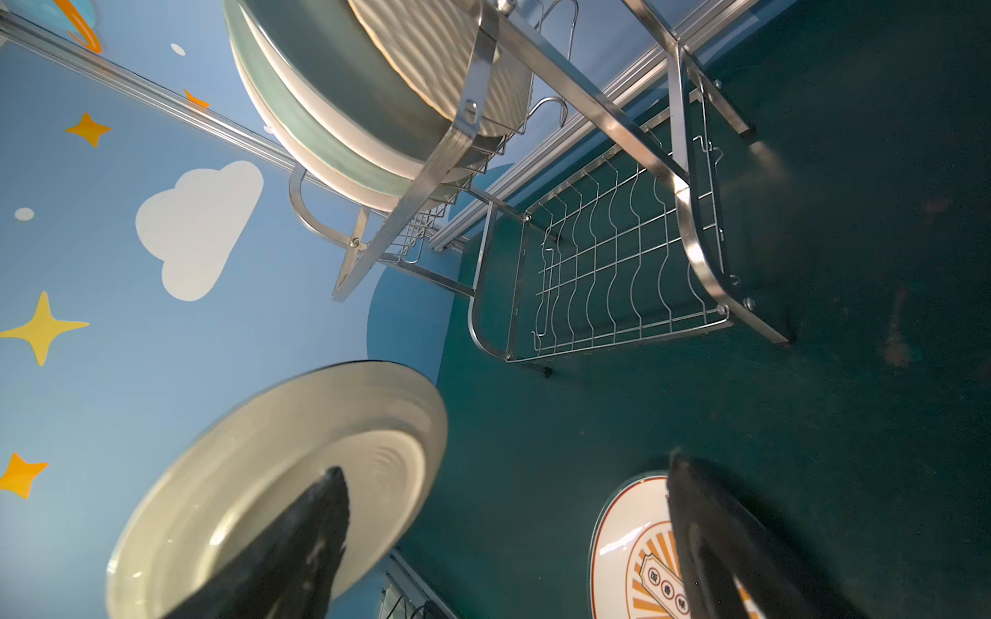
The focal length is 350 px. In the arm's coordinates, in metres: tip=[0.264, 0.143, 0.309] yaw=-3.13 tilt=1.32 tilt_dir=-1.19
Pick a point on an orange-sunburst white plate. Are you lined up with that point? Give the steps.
Orange-sunburst white plate: pixel (635, 570)
Where the gripper would land if it went straight down: (860, 545)
Offset right in the picture ≈ -0.181 m
Offset up in the picture ≈ -0.010 m
Picture right, in the arm's axes = (cos(yaw), sin(yaw)) = (cos(-3.13), sin(-3.13)) = (-1.000, -0.012)
Picture up, in the arm's axes = (-sin(yaw), cos(yaw)) = (0.012, -1.000)
Move = offset right · picture right + offset up · picture up = -0.181 · (-1.000, -0.012) + (-0.010) · (0.012, -1.000) = (0.181, 0.012) m
New position = tip + move = (0.264, 0.143) + (0.181, 0.012) = (0.445, 0.155) m
Distance to move = √(0.181² + 0.012²) = 0.181 m
Lined up (within 0.02 m)? 0.181 ≥ 0.02, so no
